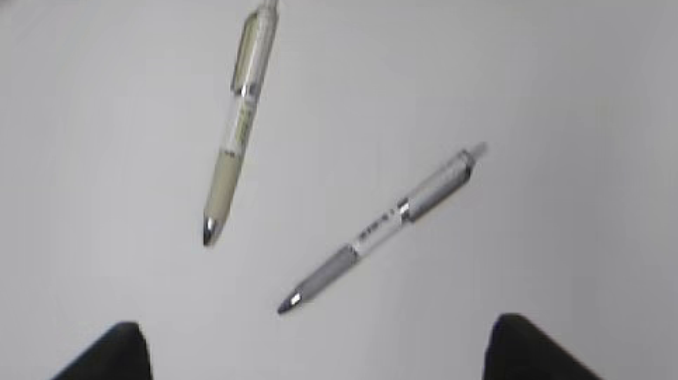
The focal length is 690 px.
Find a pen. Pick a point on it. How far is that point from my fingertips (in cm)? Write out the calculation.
Where the fingertips would meet: pixel (321, 371), depth ≈ 12.1 cm
Pen: pixel (411, 208), depth ≈ 36.8 cm
Forward = object depth - fingertip depth = 36.8 - 12.1 = 24.7 cm
Right of the fingertips ≈ 4.6 cm
Down from the fingertips ≈ -3.6 cm
Distance = sqrt(forward^2 + right^2 + down^2) = sqrt(24.7^2 + 4.6^2 + (-3.6)^2) = 25.4 cm
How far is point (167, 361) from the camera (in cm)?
37.6
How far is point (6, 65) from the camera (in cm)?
36.9
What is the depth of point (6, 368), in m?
0.38
